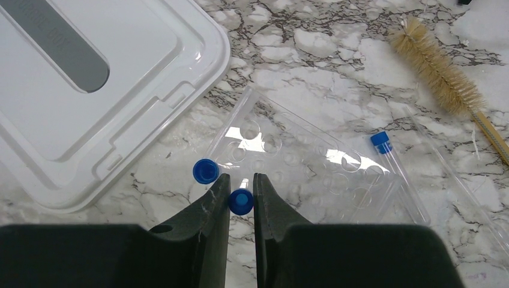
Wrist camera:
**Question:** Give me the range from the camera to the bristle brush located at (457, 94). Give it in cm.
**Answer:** It's roughly 20.8 centimeters from the lens.

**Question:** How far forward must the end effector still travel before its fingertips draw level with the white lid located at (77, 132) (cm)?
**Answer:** Looks like 6.8 centimeters.

